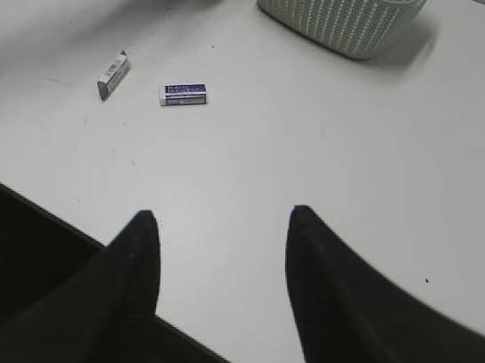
Q1. Is the basket located at (349, 3) sitting left or right of the fingertips? Answer in JSON.
A1. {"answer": "right"}

Q2. Is the eraser located at (189, 94) sitting left or right of the fingertips? Answer in JSON.
A2. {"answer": "left"}

Q3. What's the depth to the eraser located at (189, 94) in m? Answer in JSON.
A3. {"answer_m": 0.439}

Q4. what is distance of the basket located at (349, 3) to the camera
I need it in m. Answer in JSON.
A4. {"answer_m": 0.446}

Q5. by how far is the basket located at (349, 3) above or below the gripper axis in the wrist cam image
I need it in m. Answer in JSON. Use signs: + is up.
A5. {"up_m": 0.028}

